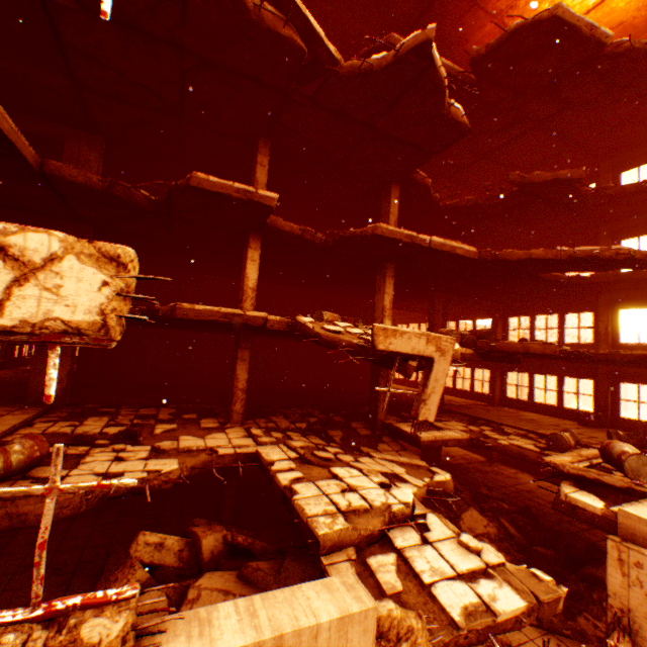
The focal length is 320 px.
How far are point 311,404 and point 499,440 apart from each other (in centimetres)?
690

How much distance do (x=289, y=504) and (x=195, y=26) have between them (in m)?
9.41

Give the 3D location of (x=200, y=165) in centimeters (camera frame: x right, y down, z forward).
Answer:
(-454, -584, 1195)

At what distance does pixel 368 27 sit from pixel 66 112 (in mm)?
10995

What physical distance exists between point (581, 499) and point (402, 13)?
51.6ft

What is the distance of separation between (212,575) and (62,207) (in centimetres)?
998

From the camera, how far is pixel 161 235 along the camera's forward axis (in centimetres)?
1095

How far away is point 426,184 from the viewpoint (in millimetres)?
12070

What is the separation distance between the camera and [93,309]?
7.30 ft

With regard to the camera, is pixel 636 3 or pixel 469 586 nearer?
pixel 469 586

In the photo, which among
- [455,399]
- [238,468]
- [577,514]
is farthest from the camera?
[455,399]

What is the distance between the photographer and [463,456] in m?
18.1

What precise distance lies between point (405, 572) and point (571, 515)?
3920mm

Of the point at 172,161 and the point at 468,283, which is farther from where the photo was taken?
the point at 468,283

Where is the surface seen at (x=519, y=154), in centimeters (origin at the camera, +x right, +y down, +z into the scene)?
(872, -754, 1441)

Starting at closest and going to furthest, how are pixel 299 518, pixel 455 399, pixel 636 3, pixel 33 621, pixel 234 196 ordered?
1. pixel 33 621
2. pixel 299 518
3. pixel 234 196
4. pixel 636 3
5. pixel 455 399

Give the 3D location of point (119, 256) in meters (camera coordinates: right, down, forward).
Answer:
(-1.48, -0.49, 2.36)

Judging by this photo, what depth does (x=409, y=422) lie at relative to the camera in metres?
11.7

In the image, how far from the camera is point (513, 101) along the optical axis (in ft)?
37.7

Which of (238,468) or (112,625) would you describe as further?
(238,468)

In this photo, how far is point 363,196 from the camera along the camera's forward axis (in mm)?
13297

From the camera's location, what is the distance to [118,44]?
7191 mm

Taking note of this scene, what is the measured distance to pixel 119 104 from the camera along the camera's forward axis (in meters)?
9.12
